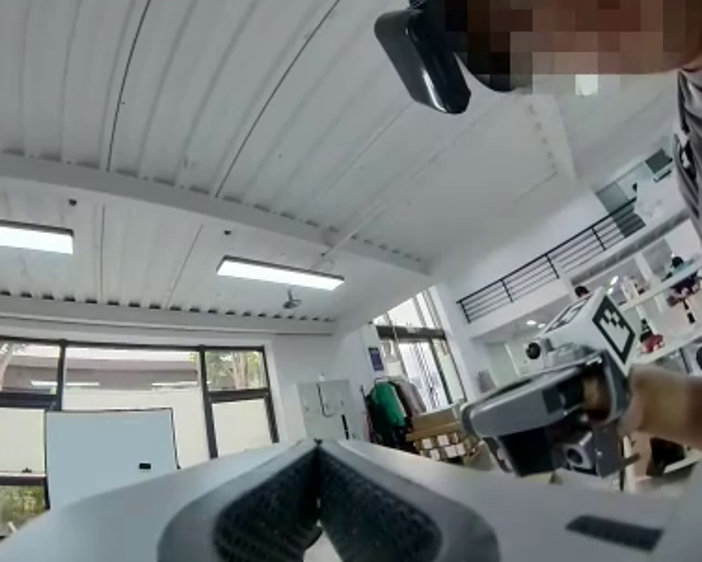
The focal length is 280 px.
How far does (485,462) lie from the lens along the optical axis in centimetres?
307.8

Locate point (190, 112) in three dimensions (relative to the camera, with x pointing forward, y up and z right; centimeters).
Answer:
(126.4, 93.6, -82.5)

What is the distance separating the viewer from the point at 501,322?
8200 millimetres

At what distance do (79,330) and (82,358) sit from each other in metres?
0.391

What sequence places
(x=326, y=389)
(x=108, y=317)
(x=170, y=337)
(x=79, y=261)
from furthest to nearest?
(x=326, y=389)
(x=170, y=337)
(x=108, y=317)
(x=79, y=261)

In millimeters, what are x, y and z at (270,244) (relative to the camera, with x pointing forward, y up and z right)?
(2491, 340, -720)

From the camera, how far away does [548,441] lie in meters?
0.210

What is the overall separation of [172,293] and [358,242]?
206.3cm

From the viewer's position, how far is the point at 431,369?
6846 millimetres

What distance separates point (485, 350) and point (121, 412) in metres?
9.862

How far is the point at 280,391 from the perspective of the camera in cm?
360.2

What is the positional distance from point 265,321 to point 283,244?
1713mm

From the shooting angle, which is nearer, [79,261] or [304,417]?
[79,261]

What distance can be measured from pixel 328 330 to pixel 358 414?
1.477 m

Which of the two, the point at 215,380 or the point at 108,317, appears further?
the point at 215,380

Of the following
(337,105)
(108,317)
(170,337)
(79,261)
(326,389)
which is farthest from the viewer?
(326,389)

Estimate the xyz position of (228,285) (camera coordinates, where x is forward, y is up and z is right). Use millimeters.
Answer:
(2905, -37, -1342)

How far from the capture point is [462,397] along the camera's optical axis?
7.279 metres

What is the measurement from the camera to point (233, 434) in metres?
3.032

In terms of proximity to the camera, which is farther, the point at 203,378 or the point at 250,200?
the point at 203,378

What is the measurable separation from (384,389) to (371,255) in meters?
2.429

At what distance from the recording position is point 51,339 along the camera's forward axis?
2056mm

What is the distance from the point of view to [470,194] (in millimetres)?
2664
